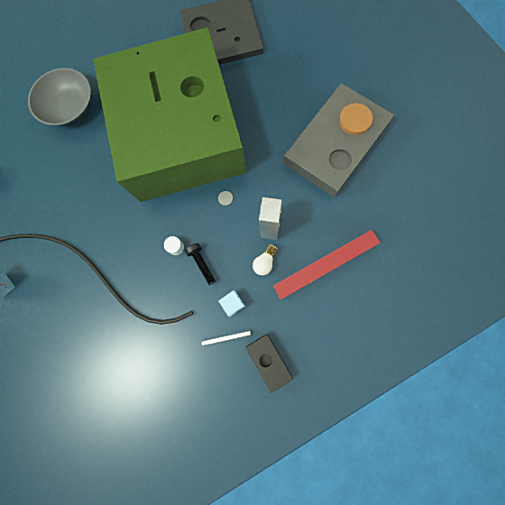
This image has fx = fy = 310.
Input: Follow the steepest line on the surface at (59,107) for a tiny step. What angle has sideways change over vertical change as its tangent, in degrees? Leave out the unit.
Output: 90
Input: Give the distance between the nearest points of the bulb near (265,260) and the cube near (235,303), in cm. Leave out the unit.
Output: 4
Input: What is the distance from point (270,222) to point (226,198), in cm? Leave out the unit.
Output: 12
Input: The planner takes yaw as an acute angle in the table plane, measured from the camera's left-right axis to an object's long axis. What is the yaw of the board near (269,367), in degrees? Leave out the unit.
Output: 59
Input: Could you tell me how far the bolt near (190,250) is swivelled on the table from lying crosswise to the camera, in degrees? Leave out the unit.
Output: 59
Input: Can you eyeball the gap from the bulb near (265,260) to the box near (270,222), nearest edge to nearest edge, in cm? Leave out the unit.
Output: 1
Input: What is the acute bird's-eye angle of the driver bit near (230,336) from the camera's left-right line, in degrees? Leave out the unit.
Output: 12
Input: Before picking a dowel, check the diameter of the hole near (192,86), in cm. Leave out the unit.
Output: 3
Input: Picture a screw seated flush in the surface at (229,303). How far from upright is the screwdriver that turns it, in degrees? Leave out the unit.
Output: 0
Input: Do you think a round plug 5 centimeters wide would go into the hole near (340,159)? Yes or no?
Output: no
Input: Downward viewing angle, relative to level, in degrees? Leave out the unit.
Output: 79
